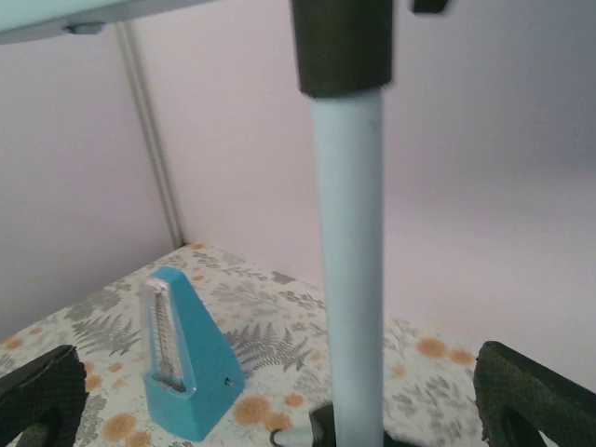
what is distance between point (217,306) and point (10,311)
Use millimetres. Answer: 403 millimetres.
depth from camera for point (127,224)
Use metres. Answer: 0.879 metres.
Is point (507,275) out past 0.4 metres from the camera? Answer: Yes.
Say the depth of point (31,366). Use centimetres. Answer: 7.6 centimetres.
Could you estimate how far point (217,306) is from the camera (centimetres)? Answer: 71.4 centimetres.
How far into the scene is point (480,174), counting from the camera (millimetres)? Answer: 473 millimetres.
